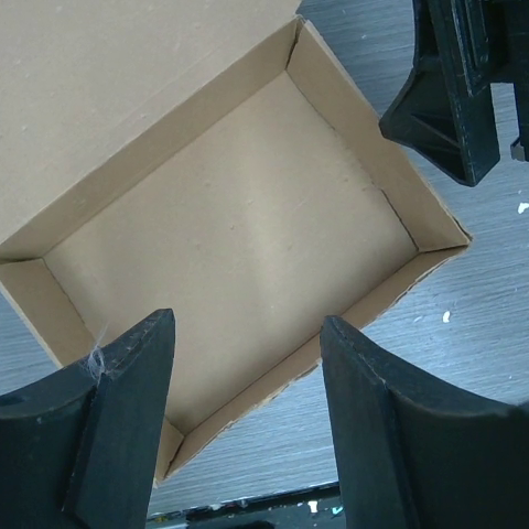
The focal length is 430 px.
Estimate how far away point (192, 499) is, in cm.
33.8
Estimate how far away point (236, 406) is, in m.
0.319
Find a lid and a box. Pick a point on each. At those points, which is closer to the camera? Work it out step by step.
Lid: at (20, 98), depth ≈ 27.4 cm
Box: at (252, 206), depth ≈ 33.4 cm
Compare the depths: 27.4 < 33.4
Answer: lid
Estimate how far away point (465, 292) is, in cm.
34.1
